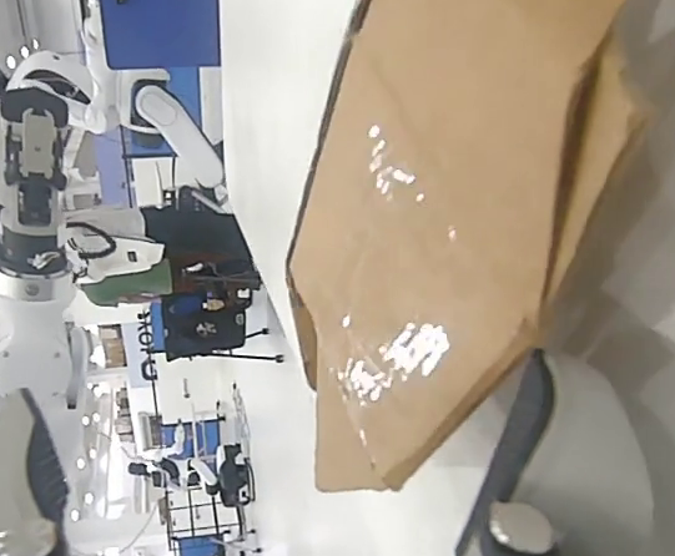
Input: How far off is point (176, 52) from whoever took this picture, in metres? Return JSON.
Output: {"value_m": 1.440}
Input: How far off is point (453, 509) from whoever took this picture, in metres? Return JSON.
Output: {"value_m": 0.182}
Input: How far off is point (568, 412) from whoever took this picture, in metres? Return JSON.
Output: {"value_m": 0.096}
